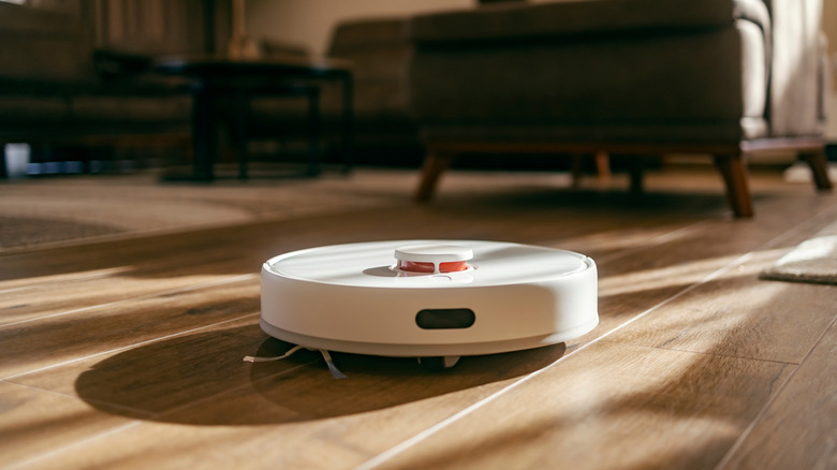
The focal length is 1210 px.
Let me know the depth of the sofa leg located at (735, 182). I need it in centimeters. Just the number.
248.8
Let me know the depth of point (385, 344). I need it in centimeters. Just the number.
150.4
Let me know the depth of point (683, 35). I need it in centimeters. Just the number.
249.4
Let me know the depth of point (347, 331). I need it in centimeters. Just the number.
150.4
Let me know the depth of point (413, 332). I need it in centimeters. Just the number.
149.6
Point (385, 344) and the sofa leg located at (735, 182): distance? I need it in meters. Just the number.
1.230
